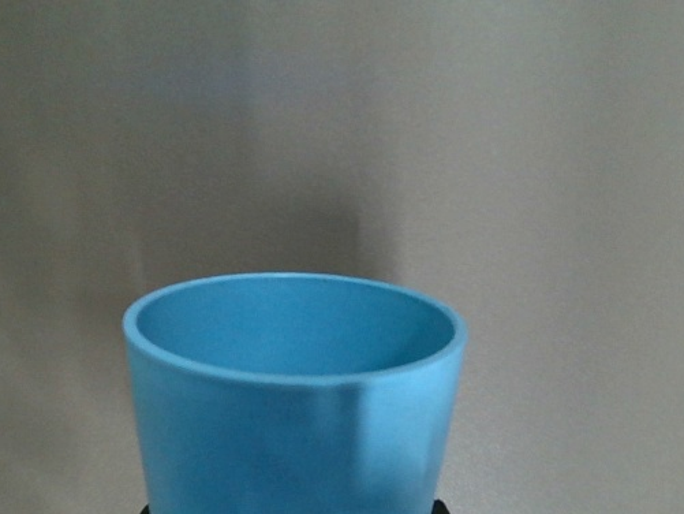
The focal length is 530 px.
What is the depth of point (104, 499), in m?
0.20
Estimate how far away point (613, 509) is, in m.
0.21
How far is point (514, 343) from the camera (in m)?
0.20
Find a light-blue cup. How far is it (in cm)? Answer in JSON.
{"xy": [295, 393], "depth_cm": 9.6}
